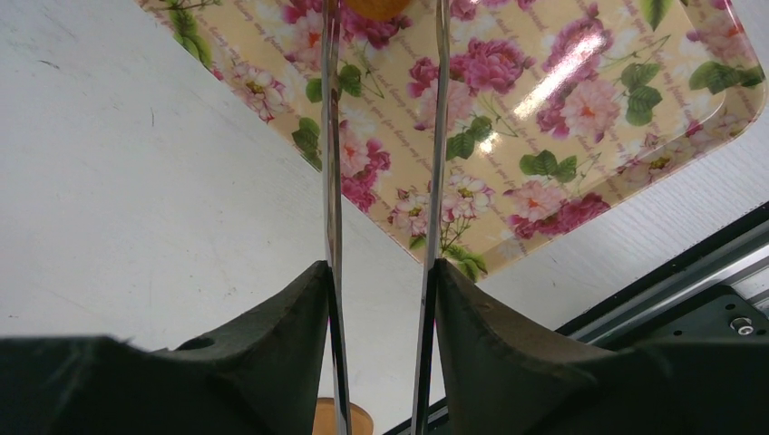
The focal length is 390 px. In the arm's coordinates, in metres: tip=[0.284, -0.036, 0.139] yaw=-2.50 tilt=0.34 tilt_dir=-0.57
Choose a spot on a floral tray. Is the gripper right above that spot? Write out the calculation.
Floral tray: pixel (604, 88)
Going straight down, the gripper lands at: (406, 150)
Offset right in the image ≈ 0.109 m
Offset up in the image ≈ 0.042 m
Image right, in the arm's axes = (cos(yaw), sin(yaw)) = (cos(-2.50), sin(-2.50)) = (-0.801, -0.598)
Image up, in the arm's axes = (-sin(yaw), cos(yaw)) = (0.598, -0.801)
Move = offset right × image right + offset up × image up = 0.109 × (-0.801, -0.598) + 0.042 × (0.598, -0.801) = (-0.062, -0.099) m
Target = tip + move = (0.284, -0.036) + (-0.062, -0.099) = (0.222, -0.135) m
Length of the move = √((-0.062)² + (-0.099)²) = 0.117 m
Lined up (within 0.02 m)? 0.117 ≥ 0.02, so no
